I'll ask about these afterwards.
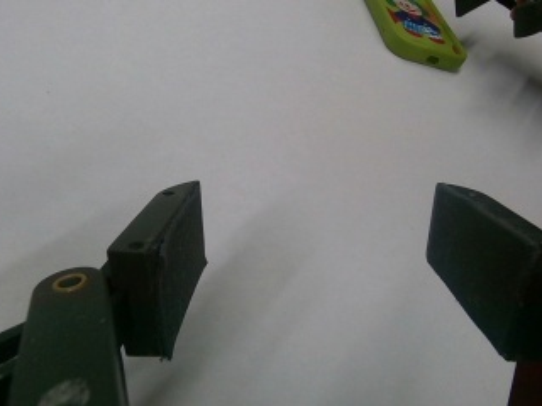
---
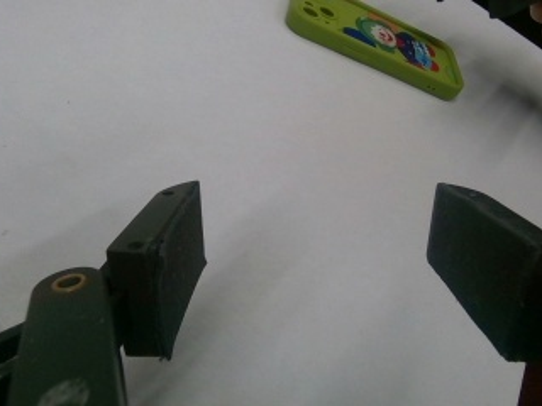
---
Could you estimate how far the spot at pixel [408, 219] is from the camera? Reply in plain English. 20.0 cm from the camera.
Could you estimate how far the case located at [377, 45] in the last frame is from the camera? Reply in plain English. Maybe 28.4 cm.
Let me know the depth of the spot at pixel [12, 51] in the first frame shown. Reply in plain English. Roughly 17.0 cm from the viewpoint.
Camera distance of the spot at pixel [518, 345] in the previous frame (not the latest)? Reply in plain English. About 7.4 cm from the camera.
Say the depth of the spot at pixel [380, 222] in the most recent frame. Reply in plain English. It's about 19.1 cm away.
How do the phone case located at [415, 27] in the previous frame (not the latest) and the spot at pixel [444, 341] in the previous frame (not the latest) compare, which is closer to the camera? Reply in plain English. It's the spot at pixel [444, 341] in the previous frame (not the latest).
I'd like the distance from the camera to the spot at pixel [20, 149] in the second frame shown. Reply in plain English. 14.5 cm or so.
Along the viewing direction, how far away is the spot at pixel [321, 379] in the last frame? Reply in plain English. That's 13.4 cm.
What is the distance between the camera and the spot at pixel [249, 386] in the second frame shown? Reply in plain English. Roughly 12.5 cm.
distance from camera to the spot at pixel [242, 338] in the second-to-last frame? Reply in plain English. That's 13.1 cm.
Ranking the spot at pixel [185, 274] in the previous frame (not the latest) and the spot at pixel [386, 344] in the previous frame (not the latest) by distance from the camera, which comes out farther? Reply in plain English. Farther: the spot at pixel [386, 344] in the previous frame (not the latest)
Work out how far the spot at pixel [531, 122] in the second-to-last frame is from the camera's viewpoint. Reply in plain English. Roughly 30.7 cm.
